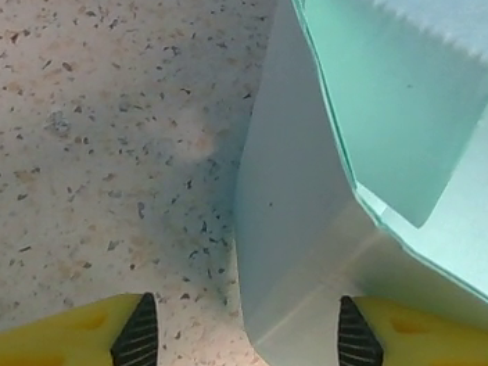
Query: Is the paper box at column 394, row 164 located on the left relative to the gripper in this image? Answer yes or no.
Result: No
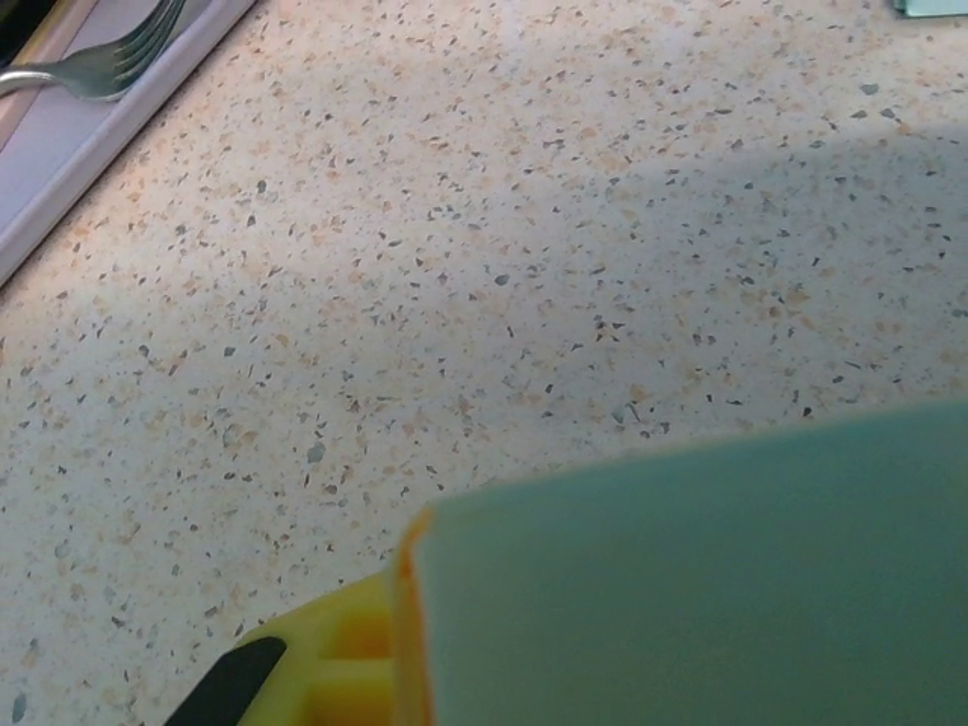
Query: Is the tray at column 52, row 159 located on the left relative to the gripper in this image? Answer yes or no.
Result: Yes
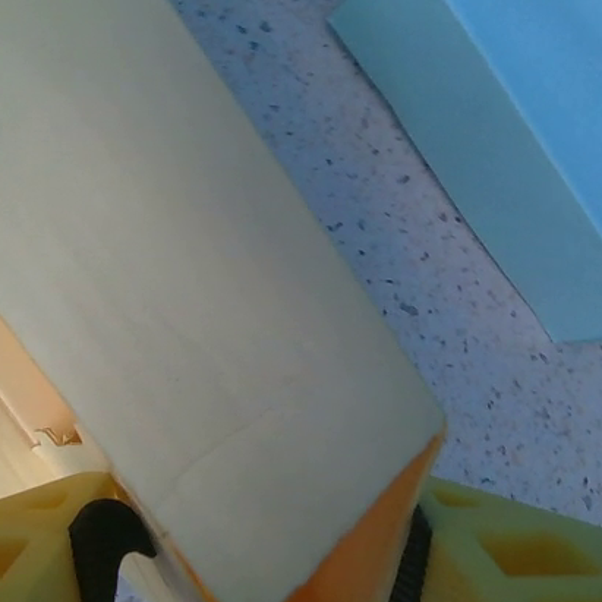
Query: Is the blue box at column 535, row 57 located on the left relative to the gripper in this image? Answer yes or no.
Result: No
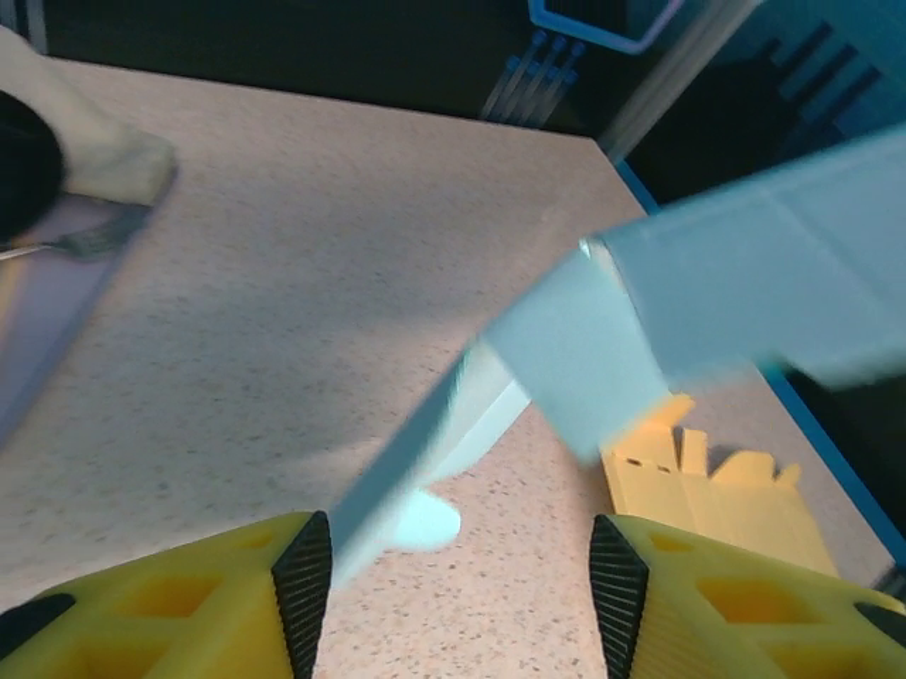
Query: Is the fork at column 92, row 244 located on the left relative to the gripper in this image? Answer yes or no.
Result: Yes
